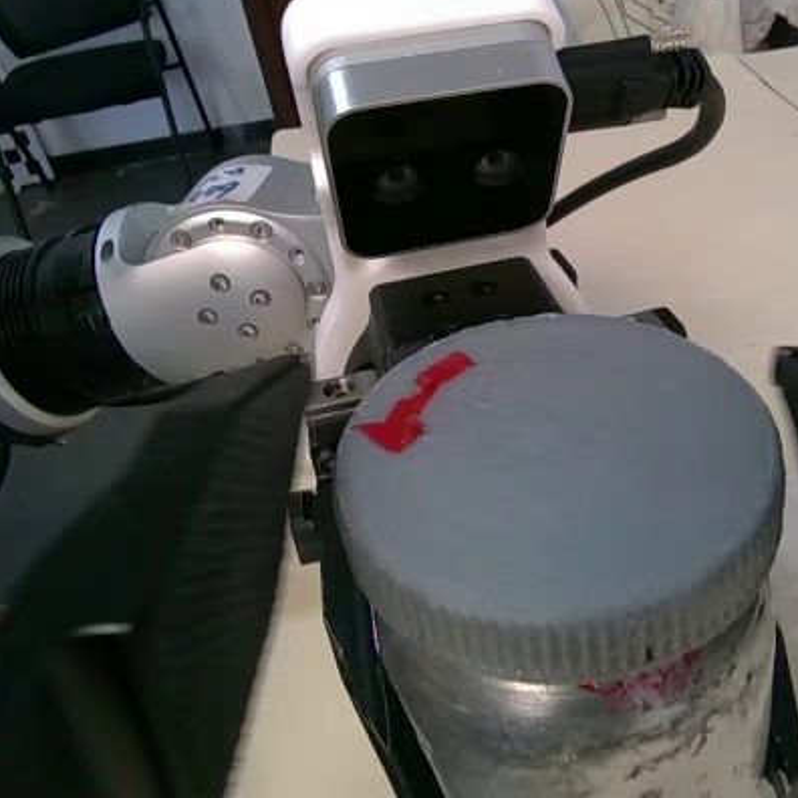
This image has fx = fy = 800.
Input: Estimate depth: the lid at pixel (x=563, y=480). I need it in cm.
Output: 8.1 centimetres
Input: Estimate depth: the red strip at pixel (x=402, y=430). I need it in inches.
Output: 3.5 inches
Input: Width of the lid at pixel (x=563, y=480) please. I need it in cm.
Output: 4.5 centimetres
